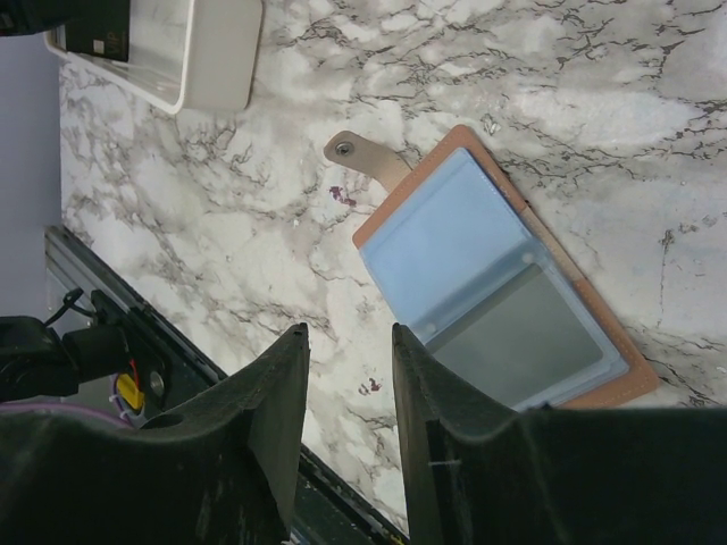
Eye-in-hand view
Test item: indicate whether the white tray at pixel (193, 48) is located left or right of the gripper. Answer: left
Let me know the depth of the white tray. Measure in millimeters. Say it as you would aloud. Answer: two hundred eighty-five millimetres
